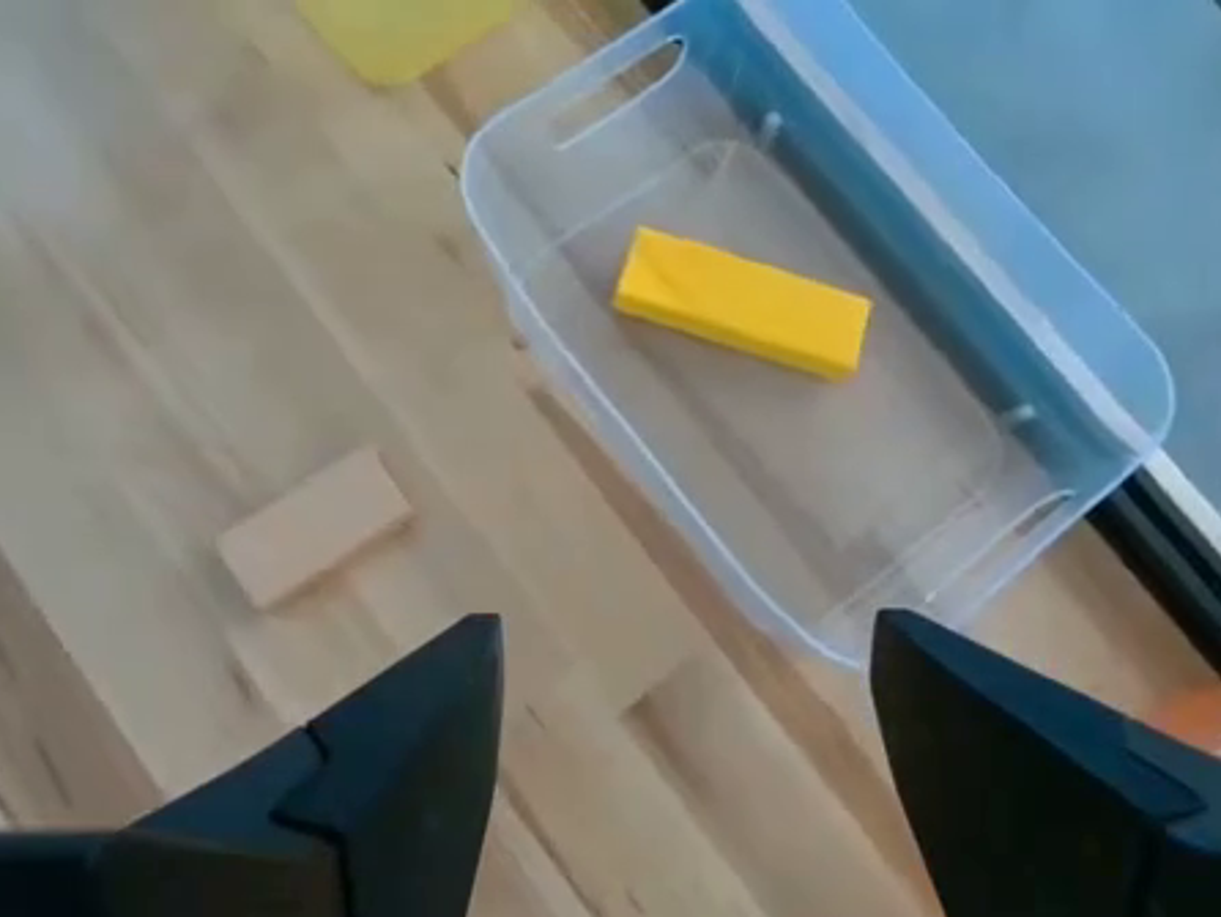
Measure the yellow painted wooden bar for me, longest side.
roughly 9.2 cm
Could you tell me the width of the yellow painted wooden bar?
roughly 3.4 cm
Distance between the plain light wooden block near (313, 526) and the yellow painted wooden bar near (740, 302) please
roughly 17.0 cm
